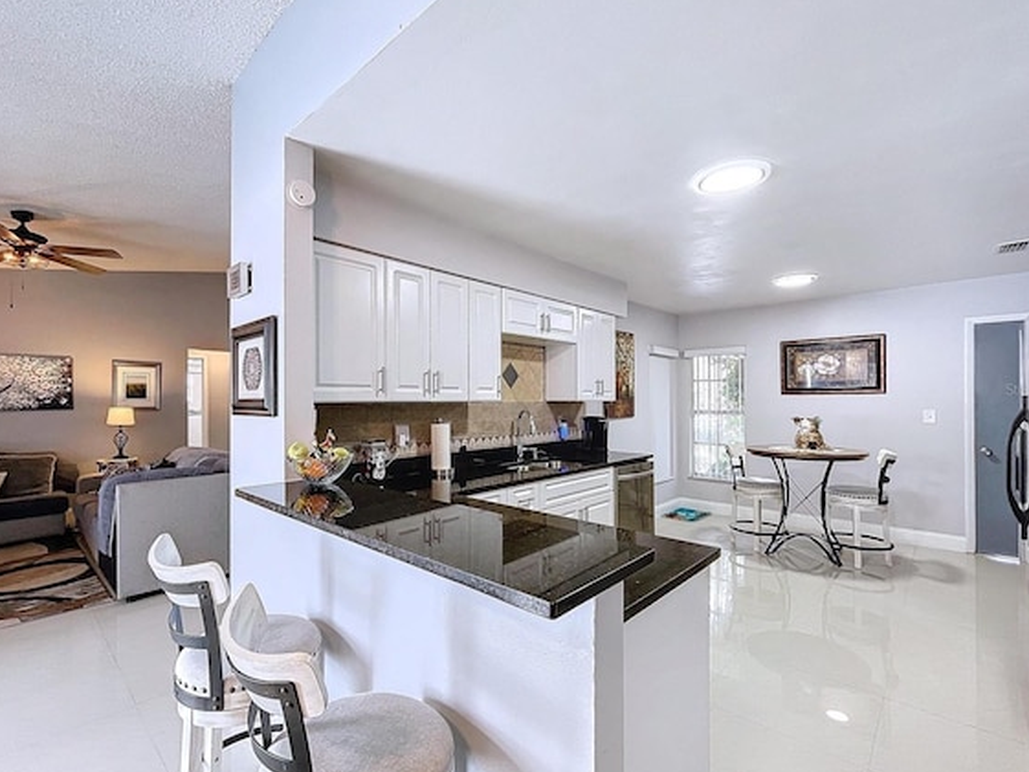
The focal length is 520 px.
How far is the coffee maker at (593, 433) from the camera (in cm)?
465.2
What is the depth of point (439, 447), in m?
3.371
